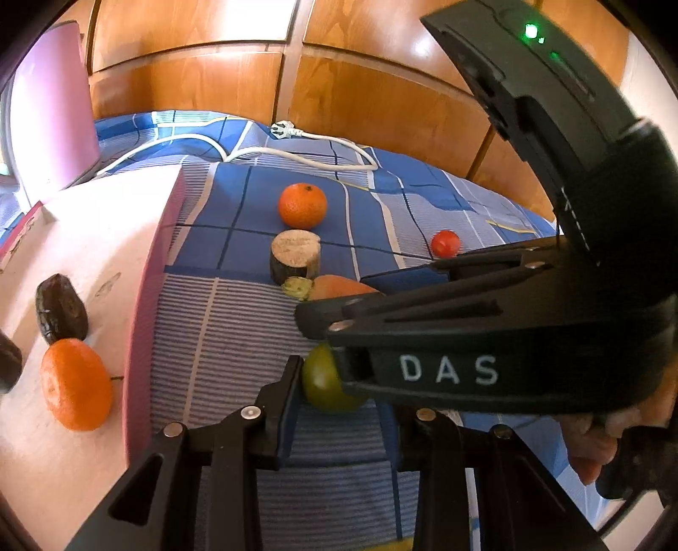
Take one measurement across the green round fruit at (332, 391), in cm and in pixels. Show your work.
Actual span ≈ 3.0 cm
Edge pixels: (305, 357), (349, 412)
Apparent span = √((349 − 305)² + (412 − 357)²) = 70 px
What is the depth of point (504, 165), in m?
0.42
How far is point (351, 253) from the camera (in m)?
0.20
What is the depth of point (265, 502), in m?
0.08
